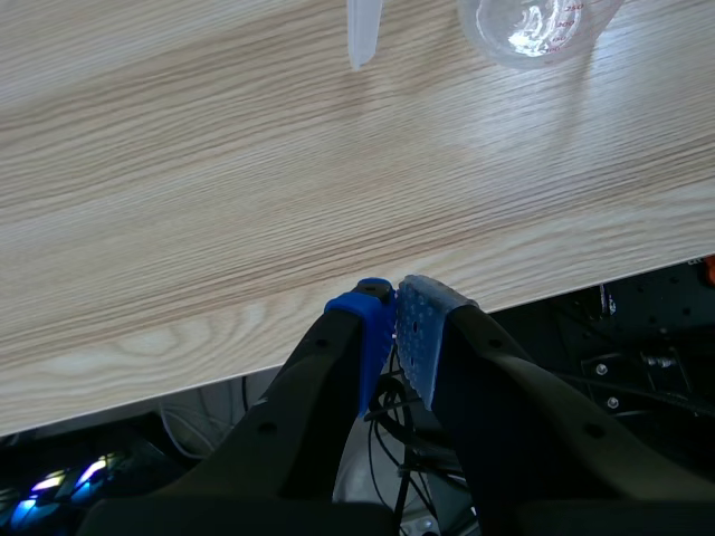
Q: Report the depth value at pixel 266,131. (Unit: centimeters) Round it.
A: ~25 centimeters
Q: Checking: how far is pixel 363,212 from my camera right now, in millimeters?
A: ~230 millimeters
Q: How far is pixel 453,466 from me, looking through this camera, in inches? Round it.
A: ~16 inches
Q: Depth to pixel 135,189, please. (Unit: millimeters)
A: ~255 millimeters
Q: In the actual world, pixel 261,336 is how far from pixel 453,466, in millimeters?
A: ~260 millimeters
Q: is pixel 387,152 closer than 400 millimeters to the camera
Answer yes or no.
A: yes
